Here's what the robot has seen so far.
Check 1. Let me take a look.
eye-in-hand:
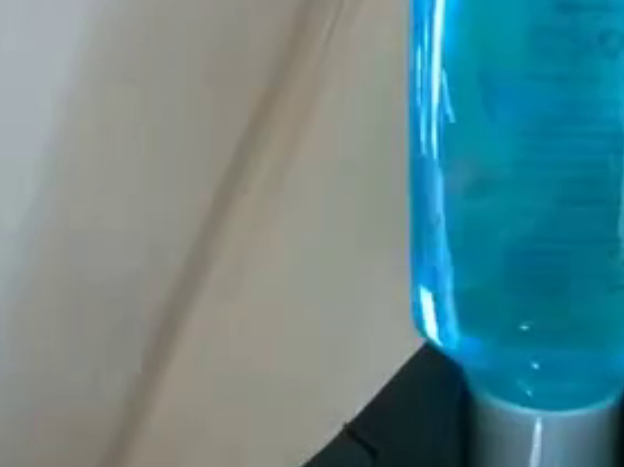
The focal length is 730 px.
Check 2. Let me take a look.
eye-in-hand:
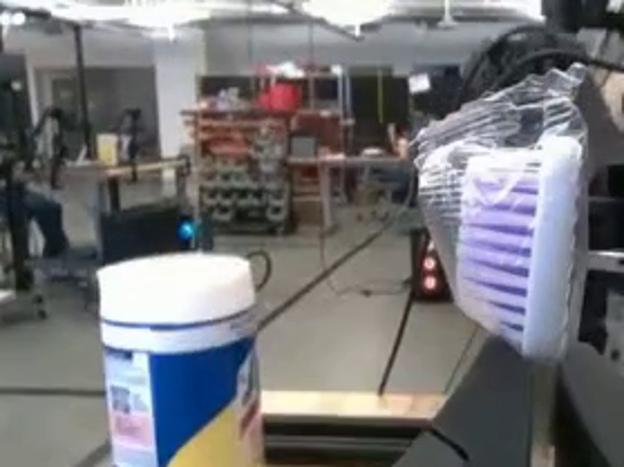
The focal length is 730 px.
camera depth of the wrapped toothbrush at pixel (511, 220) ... 0.101m.
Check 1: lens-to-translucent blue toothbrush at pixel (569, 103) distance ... 0.074m.
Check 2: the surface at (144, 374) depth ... 0.530m.
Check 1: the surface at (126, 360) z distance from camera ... 0.156m.
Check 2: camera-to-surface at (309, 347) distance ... 3.524m.
